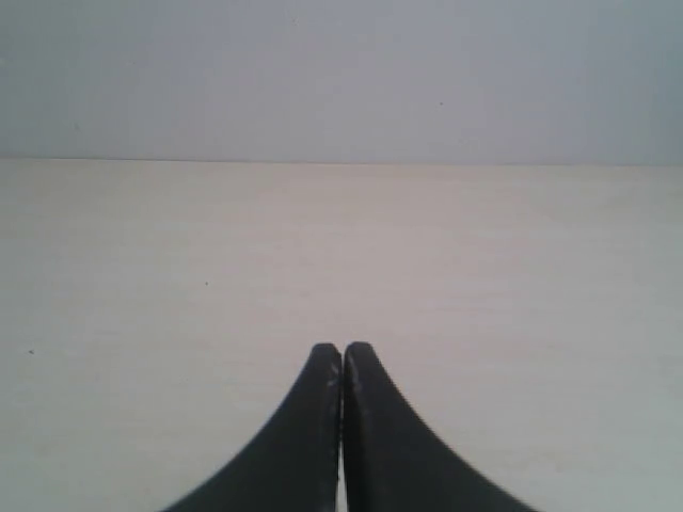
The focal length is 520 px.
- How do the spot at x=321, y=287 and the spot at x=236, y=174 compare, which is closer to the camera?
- the spot at x=321, y=287
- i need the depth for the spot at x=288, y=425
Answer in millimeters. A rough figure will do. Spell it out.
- eighty-two millimetres
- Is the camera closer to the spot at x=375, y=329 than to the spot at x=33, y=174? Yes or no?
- yes
